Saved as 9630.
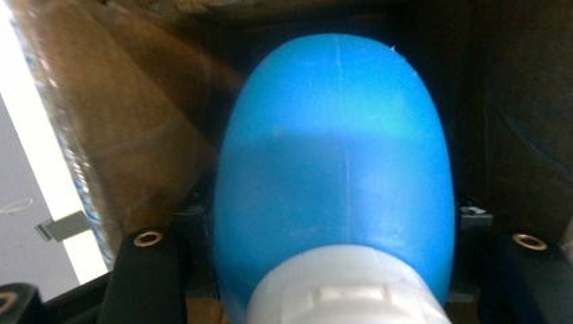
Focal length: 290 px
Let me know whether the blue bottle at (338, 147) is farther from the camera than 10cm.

No

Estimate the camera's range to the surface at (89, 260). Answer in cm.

28.6

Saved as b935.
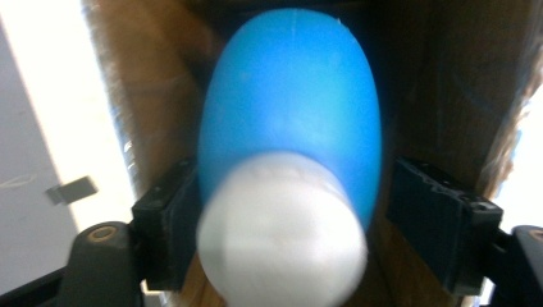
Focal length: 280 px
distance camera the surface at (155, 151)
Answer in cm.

7.5

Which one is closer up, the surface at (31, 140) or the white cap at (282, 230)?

white cap at (282, 230)

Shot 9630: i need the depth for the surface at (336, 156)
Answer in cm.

6.5

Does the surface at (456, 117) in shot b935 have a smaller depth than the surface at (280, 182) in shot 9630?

No

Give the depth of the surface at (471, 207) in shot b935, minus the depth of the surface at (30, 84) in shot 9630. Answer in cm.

-16.4

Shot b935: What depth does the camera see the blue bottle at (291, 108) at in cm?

6.6

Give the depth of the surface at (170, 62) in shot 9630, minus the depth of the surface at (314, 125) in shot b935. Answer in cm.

2.4

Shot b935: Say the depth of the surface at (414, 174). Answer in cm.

7.9

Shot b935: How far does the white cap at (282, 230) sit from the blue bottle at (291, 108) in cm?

2.8

